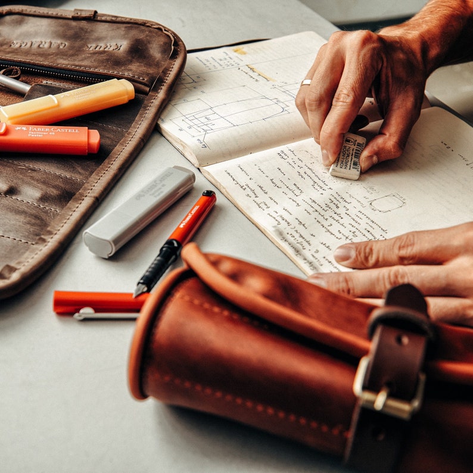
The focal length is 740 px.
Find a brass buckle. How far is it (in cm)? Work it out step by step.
Position in the image: (384, 397)
Opposite edges: (353, 382), (419, 408)
Size in the image = √((419 − 353)² + (408 − 382)²) = 71 px
True size ≈ 3.9 cm
Depth = focal length × true size / size in the image = 740 × 3.9 / 71 = 40.6 cm
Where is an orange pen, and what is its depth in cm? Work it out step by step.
Position in the image: (176, 242)
Opposite edges: (136, 295), (213, 192)
Size in the image = √((213 − 136)² + (295 − 192)²) = 129 px
True size ≈ 9.7 cm
Depth = focal length × true size / size in the image = 740 × 9.7 / 129 = 55.6 cm
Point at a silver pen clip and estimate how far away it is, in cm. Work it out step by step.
Position in the image: (103, 315)
Opposite edges: (74, 314), (137, 316)
Size in the image = √((137 − 74)² + (316 − 314)²) = 63 px
True size ≈ 4.4 cm
Depth = focal length × true size / size in the image = 740 × 4.4 / 63 = 51.7 cm
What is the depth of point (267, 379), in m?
0.426
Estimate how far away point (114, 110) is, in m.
0.693
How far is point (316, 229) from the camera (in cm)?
58.9
